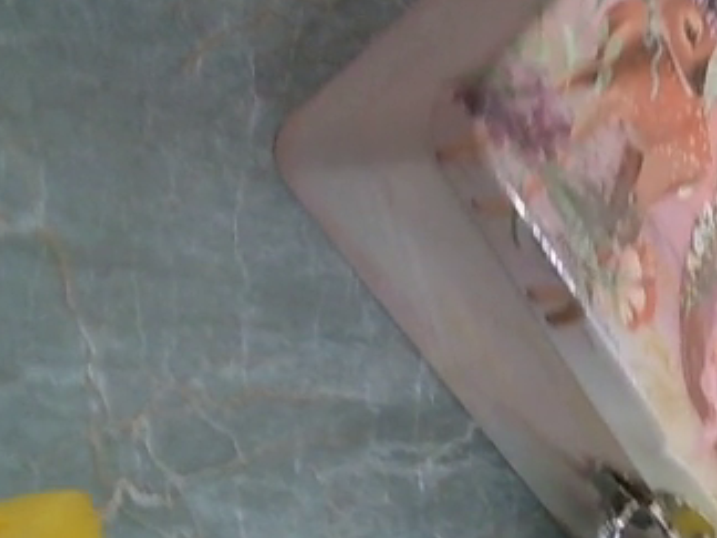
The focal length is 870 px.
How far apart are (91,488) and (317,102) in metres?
0.11

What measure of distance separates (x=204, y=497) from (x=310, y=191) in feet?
0.26

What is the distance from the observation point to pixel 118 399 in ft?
0.70

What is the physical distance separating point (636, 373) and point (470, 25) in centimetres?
8.4

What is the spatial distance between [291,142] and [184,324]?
5.2 cm

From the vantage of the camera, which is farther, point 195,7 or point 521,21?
point 195,7

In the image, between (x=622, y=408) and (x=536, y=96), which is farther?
(x=622, y=408)

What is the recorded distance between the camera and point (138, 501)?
0.708ft

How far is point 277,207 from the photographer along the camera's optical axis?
23.2 cm

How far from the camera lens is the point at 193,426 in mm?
222

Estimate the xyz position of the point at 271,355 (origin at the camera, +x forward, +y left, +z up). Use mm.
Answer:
(233, 22, -22)

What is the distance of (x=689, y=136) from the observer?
0.625 feet

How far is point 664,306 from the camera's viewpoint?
18.8 centimetres

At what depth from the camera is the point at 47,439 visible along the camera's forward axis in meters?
0.20

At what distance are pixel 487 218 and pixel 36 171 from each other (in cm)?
10.2

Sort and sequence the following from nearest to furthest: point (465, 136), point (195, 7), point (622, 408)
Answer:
point (465, 136) → point (622, 408) → point (195, 7)

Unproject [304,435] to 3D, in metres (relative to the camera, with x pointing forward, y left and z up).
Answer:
(0.239, 0.014, -0.044)

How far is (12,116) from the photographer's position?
0.20 m

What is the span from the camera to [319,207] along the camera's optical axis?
0.23 meters

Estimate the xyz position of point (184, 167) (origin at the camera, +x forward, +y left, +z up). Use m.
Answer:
(0.218, 0.042, 0.025)

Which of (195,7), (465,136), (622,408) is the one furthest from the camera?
(195,7)

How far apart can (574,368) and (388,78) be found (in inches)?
3.06
